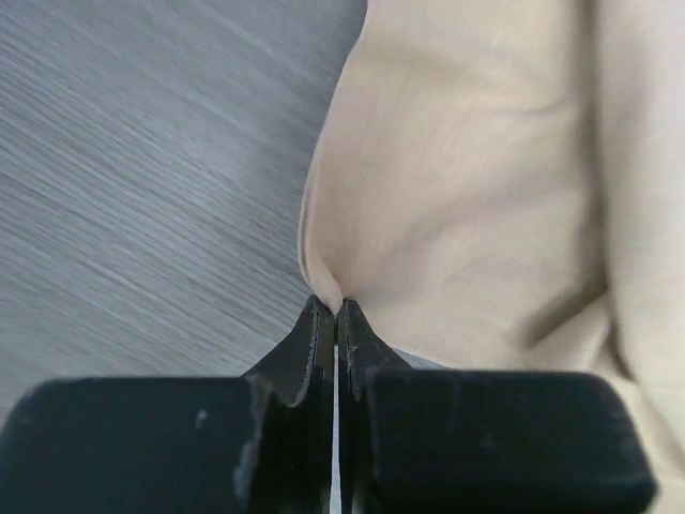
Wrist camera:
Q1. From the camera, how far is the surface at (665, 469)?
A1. About 0.185 meters.

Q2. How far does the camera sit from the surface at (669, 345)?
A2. About 0.163 meters.

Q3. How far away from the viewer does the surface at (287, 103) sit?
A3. 0.164 meters, roughly.

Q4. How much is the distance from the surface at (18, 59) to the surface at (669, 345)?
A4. Roughly 0.278 meters in a straight line.

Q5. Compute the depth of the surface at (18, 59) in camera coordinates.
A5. Somewhere near 0.163 meters.

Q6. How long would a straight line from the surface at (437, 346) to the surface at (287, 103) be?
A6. Best guess: 0.117 meters.

